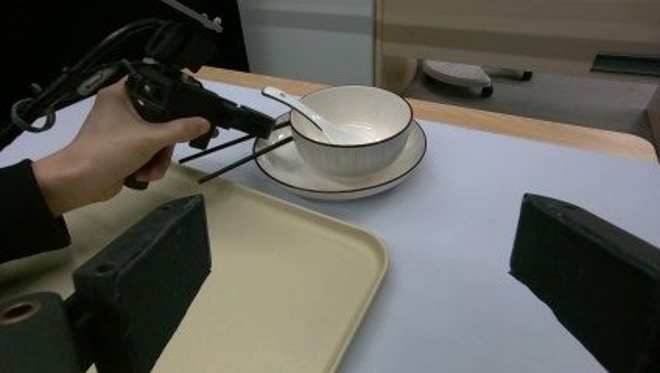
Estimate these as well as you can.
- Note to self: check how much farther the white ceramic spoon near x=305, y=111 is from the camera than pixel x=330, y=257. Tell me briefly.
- The white ceramic spoon near x=305, y=111 is 2.2 inches farther back.
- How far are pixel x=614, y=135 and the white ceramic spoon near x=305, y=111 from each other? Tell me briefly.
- About 15.3 inches, straight-line.
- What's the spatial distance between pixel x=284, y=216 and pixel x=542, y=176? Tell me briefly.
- ~10.2 inches
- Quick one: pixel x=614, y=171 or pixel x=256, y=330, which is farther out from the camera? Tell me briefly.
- Pixel x=614, y=171 is the more distant one.
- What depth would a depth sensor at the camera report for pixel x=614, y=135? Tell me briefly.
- Around 16.5 inches.
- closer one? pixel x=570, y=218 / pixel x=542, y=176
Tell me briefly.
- Pixel x=570, y=218 is nearer the lens.
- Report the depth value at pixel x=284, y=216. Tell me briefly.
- 12.2 inches or so.
